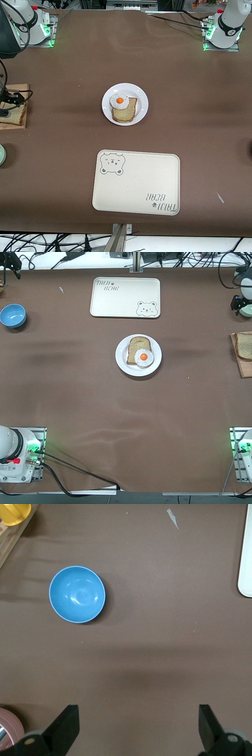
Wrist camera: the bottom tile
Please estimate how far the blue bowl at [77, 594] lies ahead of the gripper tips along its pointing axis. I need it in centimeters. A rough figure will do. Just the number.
38

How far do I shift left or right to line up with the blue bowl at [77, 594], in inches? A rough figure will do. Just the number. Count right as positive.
-7

